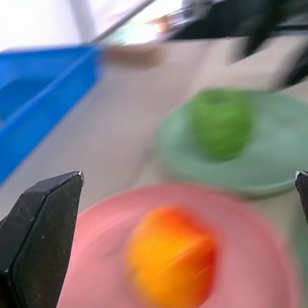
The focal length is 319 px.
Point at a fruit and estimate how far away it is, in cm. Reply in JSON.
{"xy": [172, 254], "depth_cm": 20.1}
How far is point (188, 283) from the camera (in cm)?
20.4
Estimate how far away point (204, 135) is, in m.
0.335
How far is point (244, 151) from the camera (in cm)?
35.2
